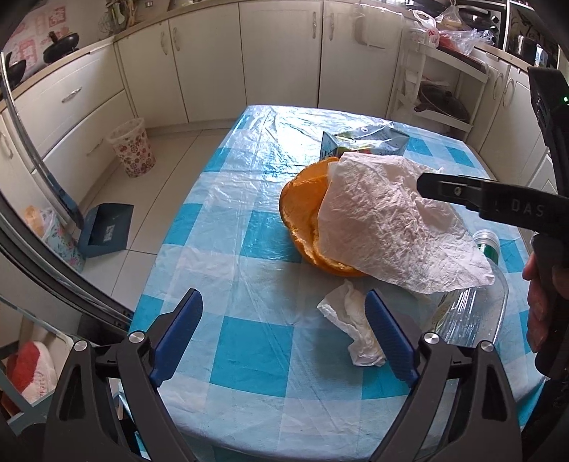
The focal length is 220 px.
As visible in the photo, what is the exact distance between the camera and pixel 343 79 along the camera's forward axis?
854mm

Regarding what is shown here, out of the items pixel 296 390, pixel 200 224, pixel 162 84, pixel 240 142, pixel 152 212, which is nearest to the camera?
pixel 296 390

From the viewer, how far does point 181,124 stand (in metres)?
1.12

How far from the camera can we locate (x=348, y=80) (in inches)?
33.52

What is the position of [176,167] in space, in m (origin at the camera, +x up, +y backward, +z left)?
(0.311, -0.978, 0.527)

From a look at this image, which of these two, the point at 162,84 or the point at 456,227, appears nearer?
the point at 456,227

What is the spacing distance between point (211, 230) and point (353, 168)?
142 millimetres

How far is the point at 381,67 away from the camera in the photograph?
759 mm

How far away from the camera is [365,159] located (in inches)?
6.66

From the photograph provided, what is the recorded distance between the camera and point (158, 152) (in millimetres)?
1070

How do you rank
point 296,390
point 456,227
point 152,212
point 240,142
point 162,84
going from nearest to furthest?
point 296,390 → point 456,227 → point 240,142 → point 152,212 → point 162,84

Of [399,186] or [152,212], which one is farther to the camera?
[152,212]

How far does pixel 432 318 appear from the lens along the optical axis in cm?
14.6

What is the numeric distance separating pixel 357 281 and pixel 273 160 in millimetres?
185

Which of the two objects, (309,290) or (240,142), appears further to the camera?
(240,142)

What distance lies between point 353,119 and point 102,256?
0.96 meters

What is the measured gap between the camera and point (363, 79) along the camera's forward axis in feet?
2.73

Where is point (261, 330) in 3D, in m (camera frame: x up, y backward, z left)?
(-0.075, -0.155, 0.017)

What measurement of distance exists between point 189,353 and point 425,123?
43.20 inches

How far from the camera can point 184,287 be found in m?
0.17

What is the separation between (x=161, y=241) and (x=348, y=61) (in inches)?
43.12

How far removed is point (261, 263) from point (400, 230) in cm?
11.6

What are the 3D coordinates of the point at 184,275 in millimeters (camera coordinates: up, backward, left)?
(-39, -180, 88)
